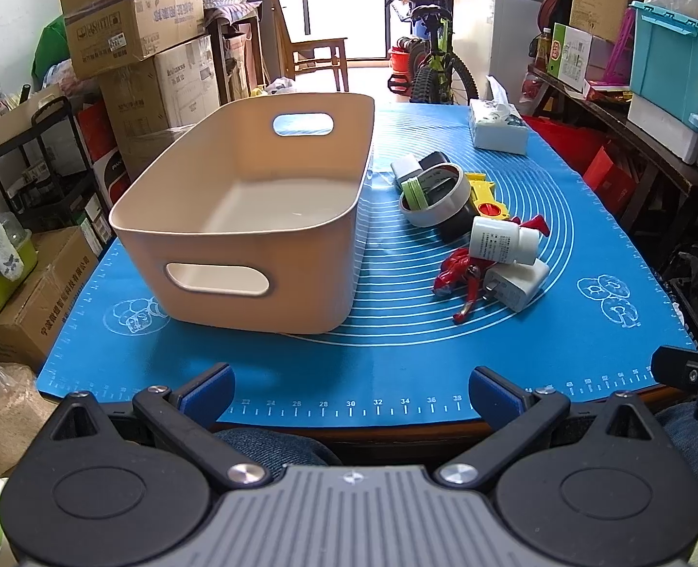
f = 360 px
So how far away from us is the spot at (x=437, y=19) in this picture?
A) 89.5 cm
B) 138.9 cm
A
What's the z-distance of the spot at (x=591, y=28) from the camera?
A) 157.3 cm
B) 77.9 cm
B
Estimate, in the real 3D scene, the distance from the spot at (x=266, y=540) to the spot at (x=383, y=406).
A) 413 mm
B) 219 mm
B
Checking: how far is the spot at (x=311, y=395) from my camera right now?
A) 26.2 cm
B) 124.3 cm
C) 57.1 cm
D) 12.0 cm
A
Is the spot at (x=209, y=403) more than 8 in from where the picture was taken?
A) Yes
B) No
B
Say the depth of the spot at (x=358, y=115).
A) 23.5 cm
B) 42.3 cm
B
